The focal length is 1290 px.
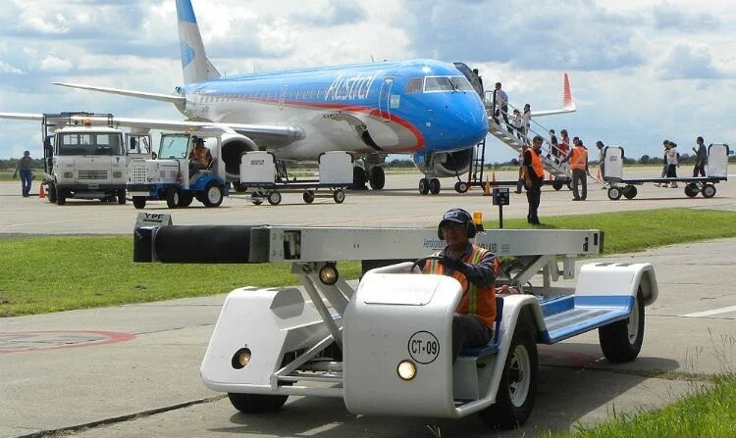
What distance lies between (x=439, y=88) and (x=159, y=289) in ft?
78.7

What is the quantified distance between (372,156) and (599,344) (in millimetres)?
34854

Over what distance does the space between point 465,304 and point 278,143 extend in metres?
39.4

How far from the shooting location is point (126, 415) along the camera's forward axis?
8.26 metres

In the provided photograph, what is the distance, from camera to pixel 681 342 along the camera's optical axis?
37.5 ft

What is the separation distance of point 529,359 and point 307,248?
1643 millimetres

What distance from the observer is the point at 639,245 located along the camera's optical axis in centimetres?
2381

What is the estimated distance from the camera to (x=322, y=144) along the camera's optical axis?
4522 cm

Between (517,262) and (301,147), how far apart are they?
119ft

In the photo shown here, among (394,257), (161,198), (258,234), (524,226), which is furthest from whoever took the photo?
(161,198)

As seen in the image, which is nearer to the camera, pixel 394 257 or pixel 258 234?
pixel 258 234

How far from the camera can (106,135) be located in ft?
126

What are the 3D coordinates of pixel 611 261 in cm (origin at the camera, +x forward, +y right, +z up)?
(2089, 394, -68)

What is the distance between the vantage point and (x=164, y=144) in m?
35.9

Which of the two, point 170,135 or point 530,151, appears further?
point 170,135

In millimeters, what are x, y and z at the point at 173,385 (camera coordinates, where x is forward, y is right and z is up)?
(9383, -1414, -1211)

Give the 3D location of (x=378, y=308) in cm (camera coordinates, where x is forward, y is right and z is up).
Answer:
(715, 6, -49)

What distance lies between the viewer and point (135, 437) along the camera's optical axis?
768cm

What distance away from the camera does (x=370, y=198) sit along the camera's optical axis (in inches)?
1555

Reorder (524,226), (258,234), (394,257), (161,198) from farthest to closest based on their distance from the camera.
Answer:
1. (161,198)
2. (524,226)
3. (394,257)
4. (258,234)

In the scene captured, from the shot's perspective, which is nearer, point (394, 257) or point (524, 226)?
point (394, 257)

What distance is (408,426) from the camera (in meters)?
7.96

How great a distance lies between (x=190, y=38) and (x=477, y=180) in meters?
18.3
